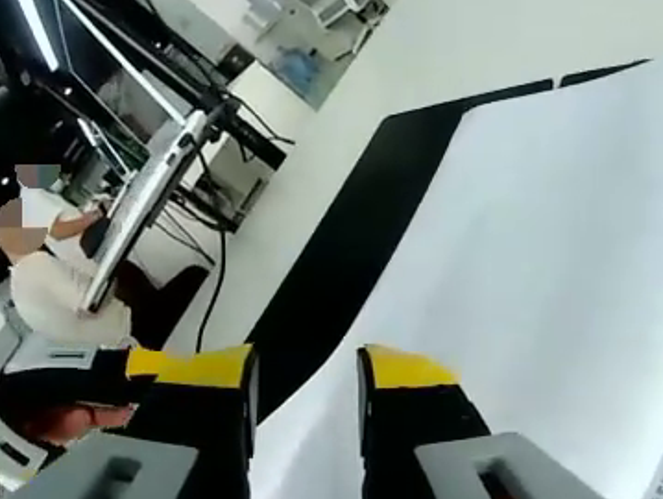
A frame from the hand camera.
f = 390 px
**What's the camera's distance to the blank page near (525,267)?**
0.161 meters

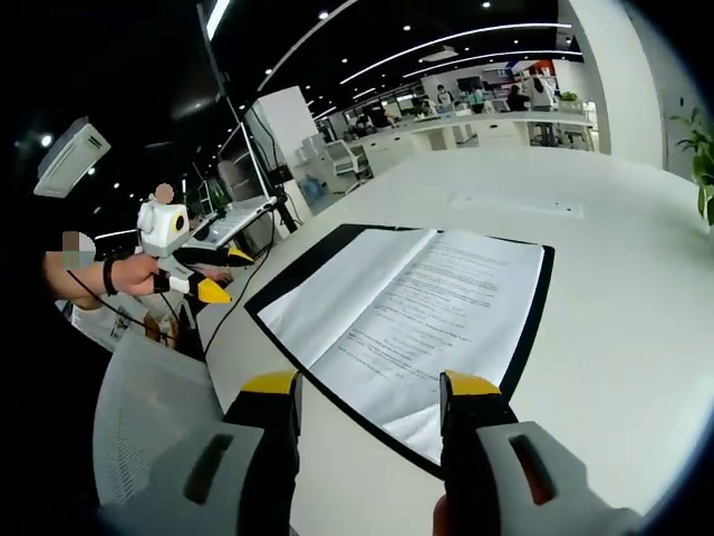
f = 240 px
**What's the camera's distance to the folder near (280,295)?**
0.431 meters

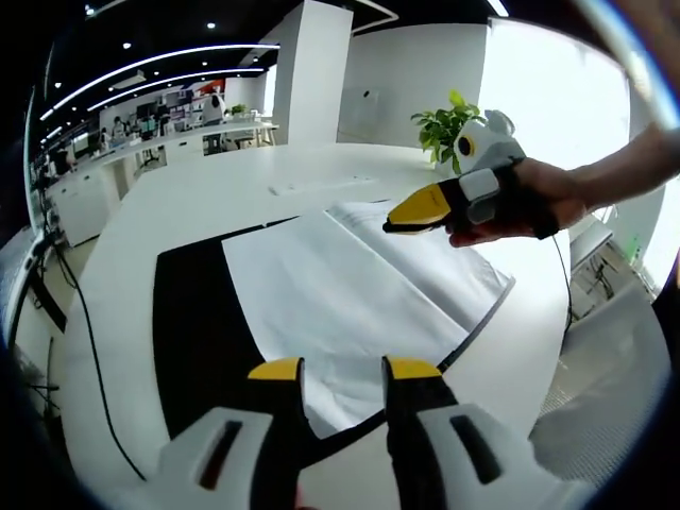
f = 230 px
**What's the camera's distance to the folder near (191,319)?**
0.189 meters

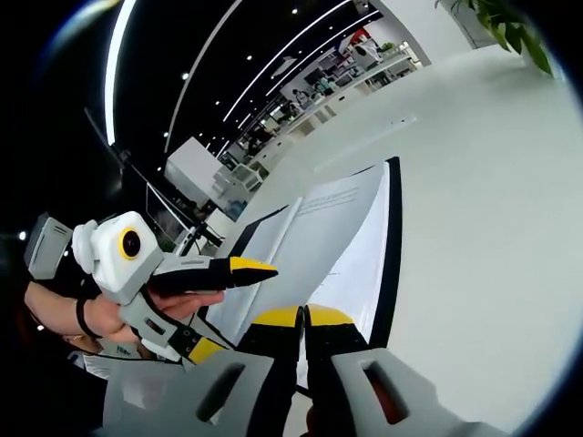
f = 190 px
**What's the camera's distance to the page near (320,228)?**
0.270 meters

